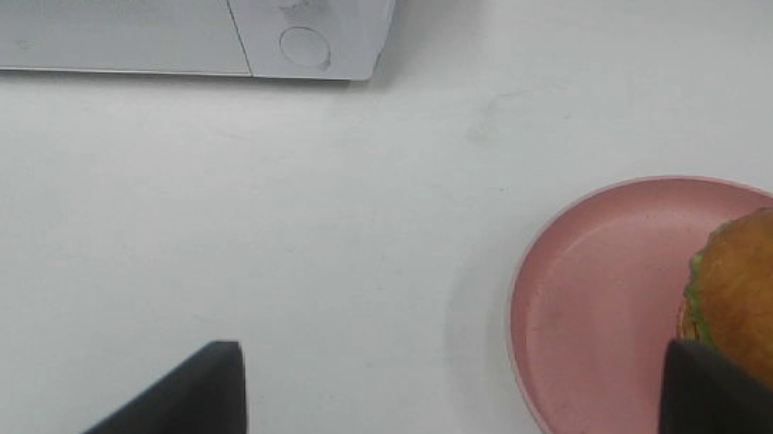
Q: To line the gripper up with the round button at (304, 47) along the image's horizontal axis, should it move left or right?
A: left
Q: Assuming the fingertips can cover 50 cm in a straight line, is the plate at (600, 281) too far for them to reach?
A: no
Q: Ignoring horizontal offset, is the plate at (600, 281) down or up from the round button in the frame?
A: down
